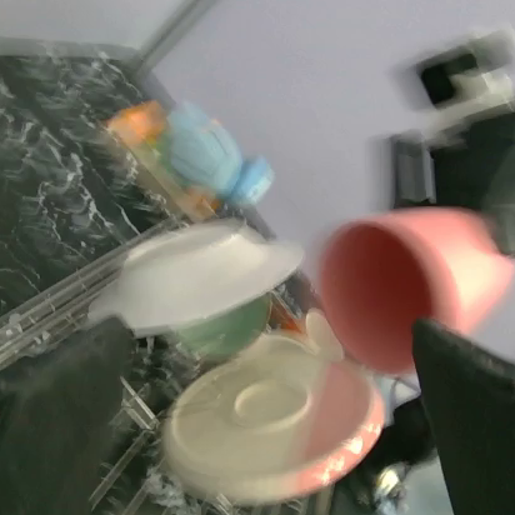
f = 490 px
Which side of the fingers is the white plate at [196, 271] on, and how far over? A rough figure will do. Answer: 3 inches to the left.
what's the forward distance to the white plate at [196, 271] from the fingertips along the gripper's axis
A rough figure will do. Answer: 8 inches.
